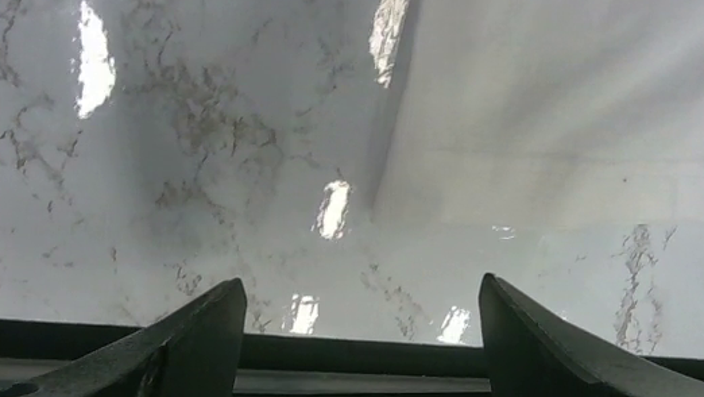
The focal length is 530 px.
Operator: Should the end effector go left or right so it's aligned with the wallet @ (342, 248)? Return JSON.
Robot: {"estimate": null}
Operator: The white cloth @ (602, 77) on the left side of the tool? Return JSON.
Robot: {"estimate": false}
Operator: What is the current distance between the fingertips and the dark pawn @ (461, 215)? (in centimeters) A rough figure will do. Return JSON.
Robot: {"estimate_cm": null}
